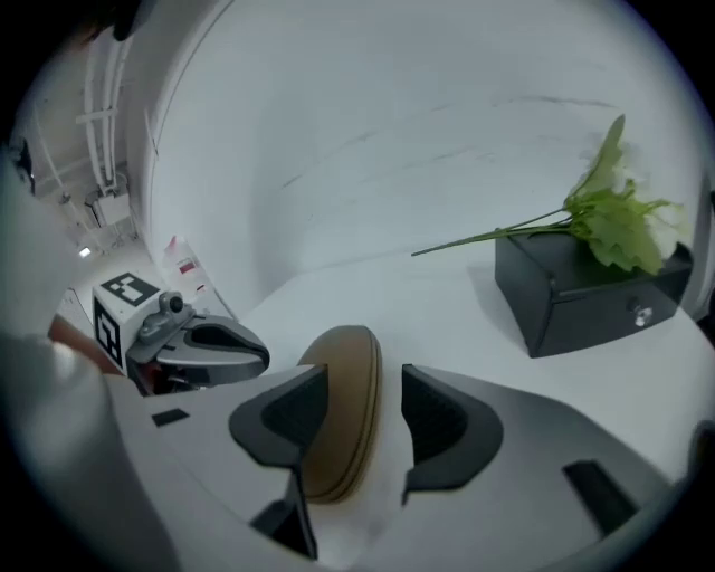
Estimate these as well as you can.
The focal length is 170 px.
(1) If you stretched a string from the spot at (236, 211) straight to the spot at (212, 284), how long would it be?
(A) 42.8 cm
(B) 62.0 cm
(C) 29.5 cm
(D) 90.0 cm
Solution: D
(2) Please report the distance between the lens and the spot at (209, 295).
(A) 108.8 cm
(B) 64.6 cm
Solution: A
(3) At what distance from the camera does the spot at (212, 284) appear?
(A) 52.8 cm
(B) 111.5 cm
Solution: B
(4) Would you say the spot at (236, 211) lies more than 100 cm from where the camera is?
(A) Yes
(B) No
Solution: B
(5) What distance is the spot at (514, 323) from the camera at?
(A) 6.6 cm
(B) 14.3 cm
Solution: B
